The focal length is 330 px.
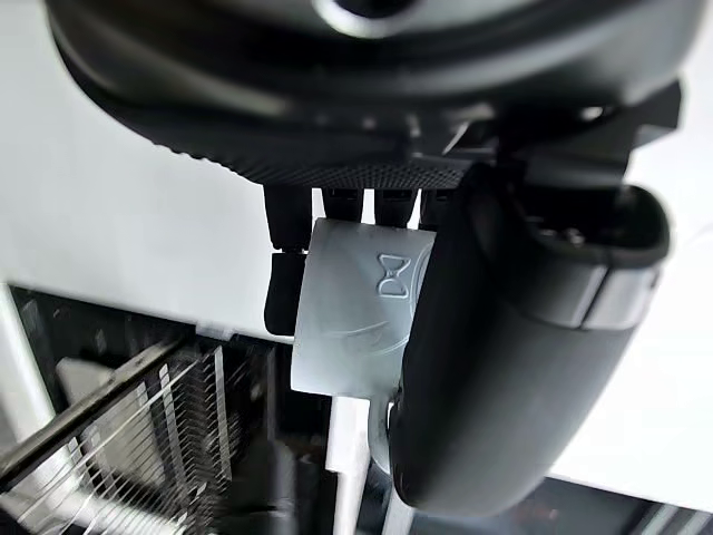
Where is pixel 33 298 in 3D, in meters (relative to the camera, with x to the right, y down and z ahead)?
(-0.604, 0.025, 0.584)

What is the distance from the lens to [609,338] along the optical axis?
41 mm

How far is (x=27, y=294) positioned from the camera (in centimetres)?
58.4

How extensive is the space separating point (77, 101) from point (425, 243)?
52.8 cm

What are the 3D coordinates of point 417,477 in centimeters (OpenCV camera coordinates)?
(0.9, 3.9, 6.7)

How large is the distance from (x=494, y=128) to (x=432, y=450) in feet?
0.178

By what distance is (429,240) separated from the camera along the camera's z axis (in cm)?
10.7

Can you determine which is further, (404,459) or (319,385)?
(319,385)

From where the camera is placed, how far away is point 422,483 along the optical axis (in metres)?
0.066

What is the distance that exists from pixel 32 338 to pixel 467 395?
35.15 inches

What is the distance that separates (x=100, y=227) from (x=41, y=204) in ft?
0.335

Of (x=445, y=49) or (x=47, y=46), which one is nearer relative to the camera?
(x=445, y=49)

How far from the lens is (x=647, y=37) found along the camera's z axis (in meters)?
0.038

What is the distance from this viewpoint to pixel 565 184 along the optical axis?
1.76 inches

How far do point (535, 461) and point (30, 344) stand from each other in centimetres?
91.8

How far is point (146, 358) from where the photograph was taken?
49.4cm

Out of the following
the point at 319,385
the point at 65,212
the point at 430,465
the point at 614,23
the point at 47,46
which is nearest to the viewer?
the point at 614,23

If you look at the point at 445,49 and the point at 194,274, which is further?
the point at 194,274

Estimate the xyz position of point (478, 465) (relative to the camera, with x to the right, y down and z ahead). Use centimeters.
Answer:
(1.8, 3.1, 5.6)

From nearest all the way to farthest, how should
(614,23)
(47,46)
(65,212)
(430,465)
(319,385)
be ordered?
(614,23)
(430,465)
(319,385)
(47,46)
(65,212)

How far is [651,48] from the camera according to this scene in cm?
3.9

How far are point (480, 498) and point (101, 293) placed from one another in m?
0.665

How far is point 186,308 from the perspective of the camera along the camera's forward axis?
0.515 metres
